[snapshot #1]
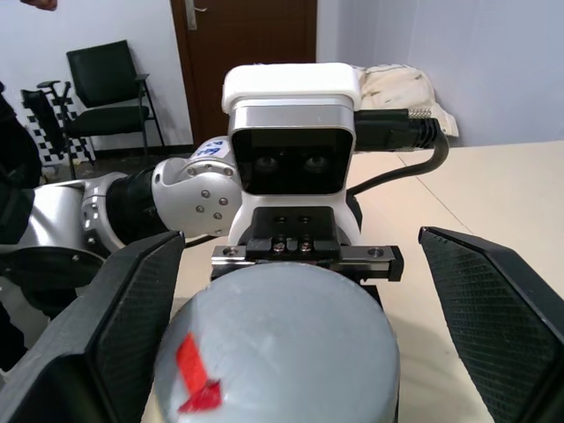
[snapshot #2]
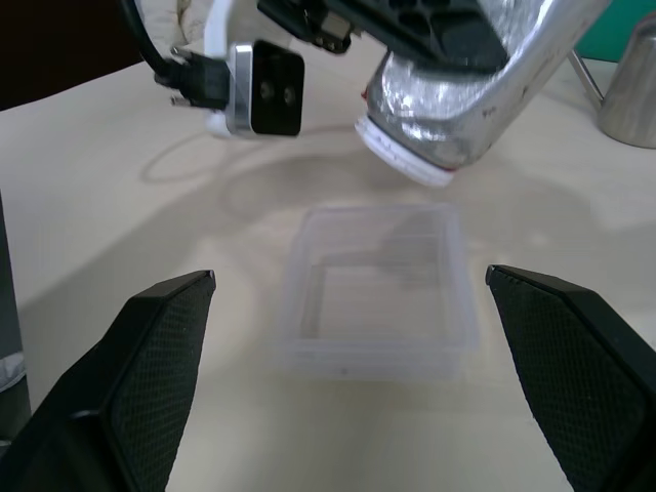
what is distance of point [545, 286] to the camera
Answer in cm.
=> 8.0 cm
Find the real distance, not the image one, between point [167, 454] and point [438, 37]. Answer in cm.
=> 12.7 cm
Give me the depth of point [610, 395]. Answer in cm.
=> 6.1 cm
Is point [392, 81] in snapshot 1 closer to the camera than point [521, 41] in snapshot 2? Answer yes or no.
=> No
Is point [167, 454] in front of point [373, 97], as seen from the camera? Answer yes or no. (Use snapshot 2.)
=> Yes
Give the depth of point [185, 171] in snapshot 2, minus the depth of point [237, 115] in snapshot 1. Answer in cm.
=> 28.3 cm
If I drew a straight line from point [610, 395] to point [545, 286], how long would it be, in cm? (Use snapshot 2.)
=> 2.4 cm
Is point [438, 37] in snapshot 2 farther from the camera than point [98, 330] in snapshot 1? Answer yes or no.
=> Yes
